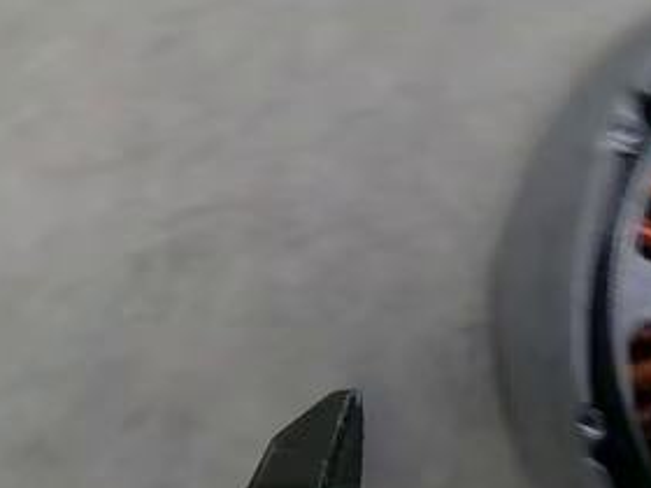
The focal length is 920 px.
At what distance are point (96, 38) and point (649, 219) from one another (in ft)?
0.220

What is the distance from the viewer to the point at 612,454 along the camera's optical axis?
0.099 m

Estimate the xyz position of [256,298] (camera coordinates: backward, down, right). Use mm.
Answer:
(-109, 6, -8)

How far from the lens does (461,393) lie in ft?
0.370

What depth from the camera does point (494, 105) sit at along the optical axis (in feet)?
0.392

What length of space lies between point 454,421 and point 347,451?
0.090ft

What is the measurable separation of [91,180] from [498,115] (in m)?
0.052

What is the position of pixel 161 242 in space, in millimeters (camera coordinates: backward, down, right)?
(-107, 0, -18)

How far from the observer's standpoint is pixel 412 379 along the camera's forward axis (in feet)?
0.367

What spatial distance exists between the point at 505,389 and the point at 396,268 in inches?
0.82

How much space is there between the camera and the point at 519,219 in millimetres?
118

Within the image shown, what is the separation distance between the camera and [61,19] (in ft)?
0.357

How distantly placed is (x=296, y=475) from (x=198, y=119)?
0.048m

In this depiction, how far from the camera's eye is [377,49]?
0.383 feet

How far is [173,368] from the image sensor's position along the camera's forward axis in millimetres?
106

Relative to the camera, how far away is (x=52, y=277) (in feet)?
0.342

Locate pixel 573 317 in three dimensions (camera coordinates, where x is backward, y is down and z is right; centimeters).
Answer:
(-10.1, 0.8, 2.8)

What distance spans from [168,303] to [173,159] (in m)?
0.017
